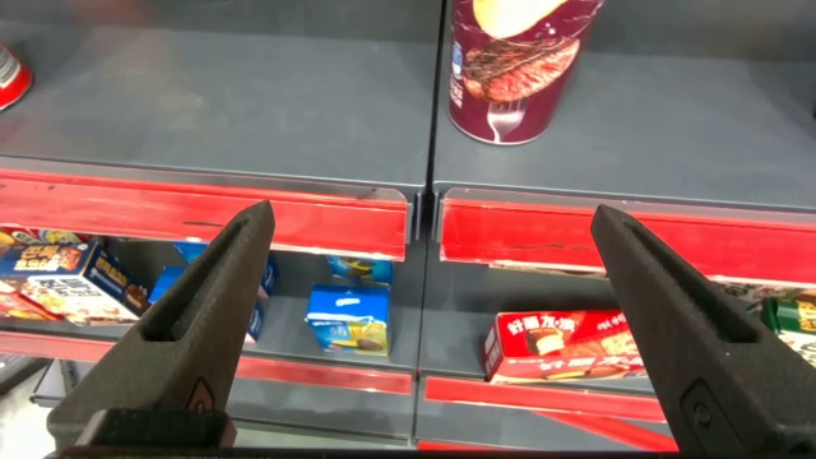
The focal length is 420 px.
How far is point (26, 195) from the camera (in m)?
0.26
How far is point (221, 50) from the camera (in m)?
0.31
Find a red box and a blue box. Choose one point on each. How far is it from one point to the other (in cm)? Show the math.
Red box: at (569, 344), depth: about 47.1 cm
Blue box: at (351, 318), depth: about 48.0 cm
Gap across the image: about 25.0 cm
Depth gap = 48.0 - 47.1 = 0.9 cm
Total distance = sqrt(gap across the image^2 + depth gap^2) = sqrt(25.0^2 + 0.9^2) = 25.0 cm
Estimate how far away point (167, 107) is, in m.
0.28
